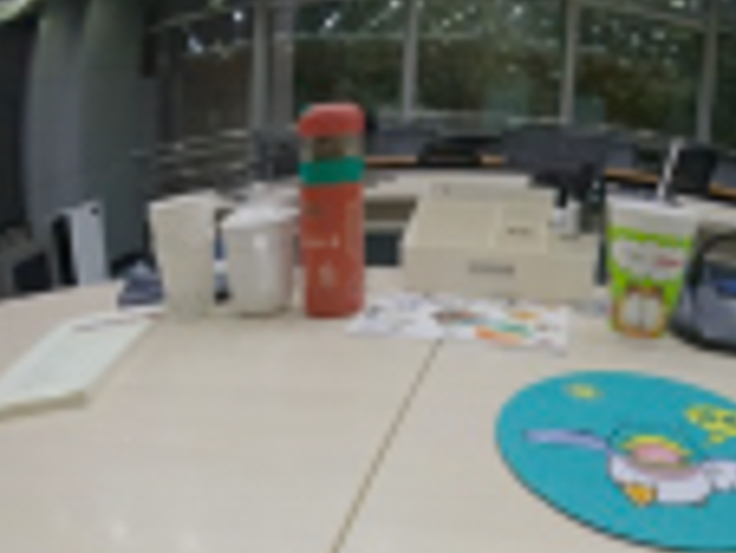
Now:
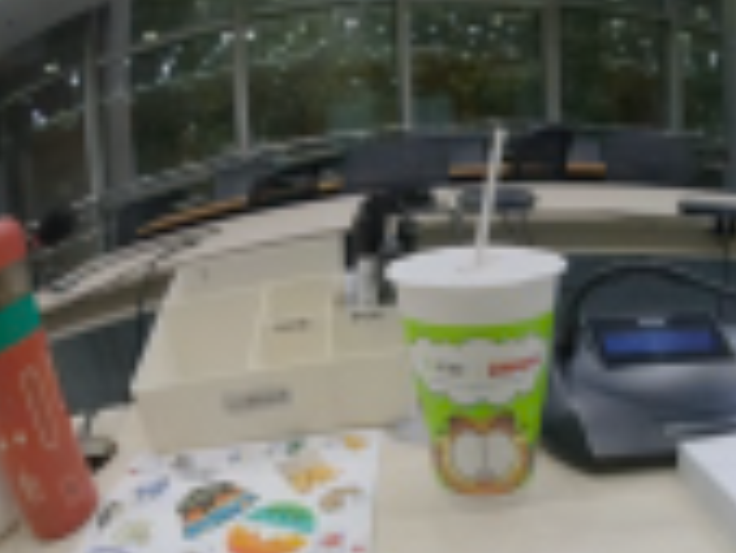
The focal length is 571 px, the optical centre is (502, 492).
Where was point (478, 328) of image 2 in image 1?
[654, 236]
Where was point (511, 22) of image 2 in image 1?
[672, 39]
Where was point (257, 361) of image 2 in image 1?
[494, 246]
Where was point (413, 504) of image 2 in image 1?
[592, 338]
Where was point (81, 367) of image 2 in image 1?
hidden
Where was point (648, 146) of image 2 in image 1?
out of view
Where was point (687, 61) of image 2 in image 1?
out of view
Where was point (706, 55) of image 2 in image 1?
out of view
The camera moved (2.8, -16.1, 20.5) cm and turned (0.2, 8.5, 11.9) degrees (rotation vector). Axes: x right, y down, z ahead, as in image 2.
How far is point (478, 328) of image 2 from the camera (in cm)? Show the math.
Same point in image 1: (654, 236)
Lens distortion: too large to triangulate
Estimated depth ≈ 26.0 cm
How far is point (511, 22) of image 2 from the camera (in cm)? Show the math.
Same point in image 1: (672, 39)
Lens distortion: too large to triangulate
Estimated depth ≈ 365.3 cm
